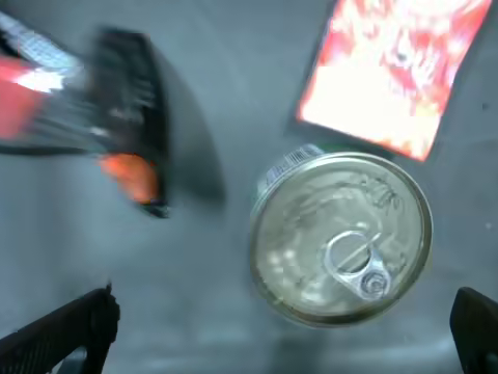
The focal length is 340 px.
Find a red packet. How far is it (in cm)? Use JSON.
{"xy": [392, 68], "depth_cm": 12.0}
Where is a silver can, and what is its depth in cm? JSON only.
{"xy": [340, 239], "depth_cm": 13.7}
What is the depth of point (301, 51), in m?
0.15
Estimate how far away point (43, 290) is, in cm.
16.4
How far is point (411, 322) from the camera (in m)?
0.19
